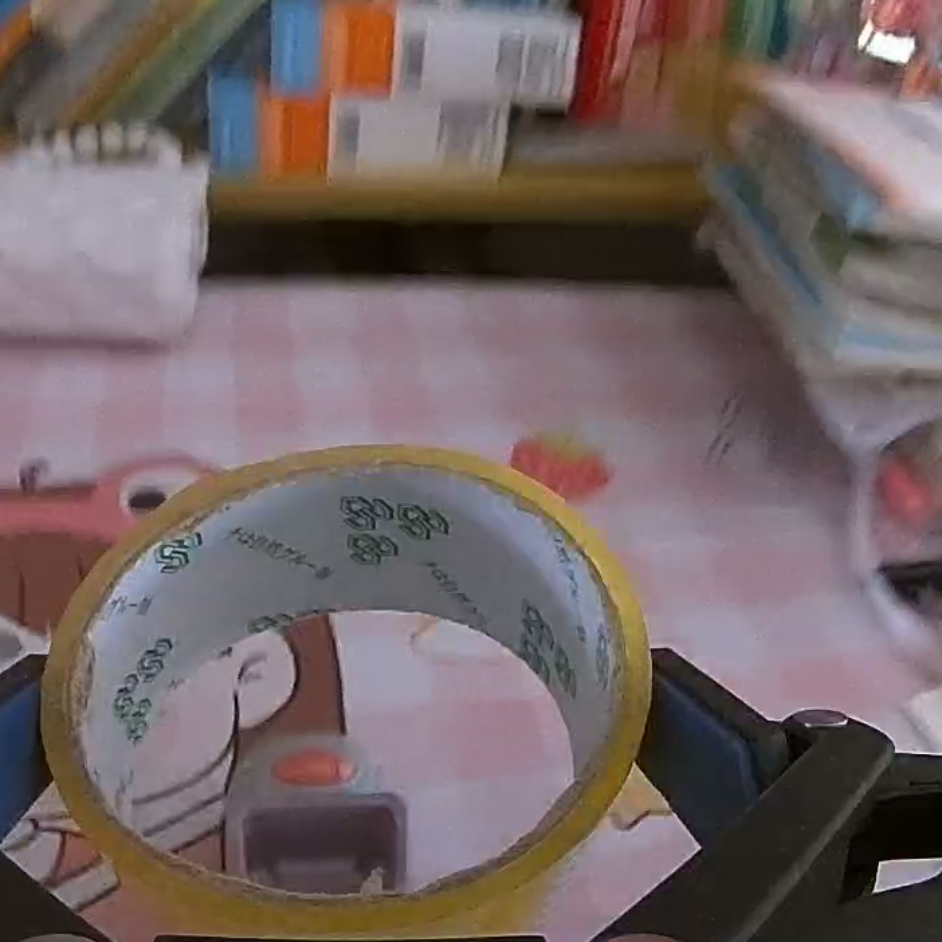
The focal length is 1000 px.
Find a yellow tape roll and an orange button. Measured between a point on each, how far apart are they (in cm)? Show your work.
Yellow tape roll: at (332, 530), depth ≈ 16.4 cm
Orange button: at (317, 766), depth ≈ 20.0 cm
Offset in the image plane ≈ 5.4 cm
Depth offset = 20.0 − 16.4 = 3.6 cm
Total distance = √(offset in the image plane² + depth offset²) = √(5.4² + 3.6²) = 6.5 cm
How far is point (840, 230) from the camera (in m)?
0.308
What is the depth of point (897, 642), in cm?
28.6
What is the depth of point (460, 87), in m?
0.451
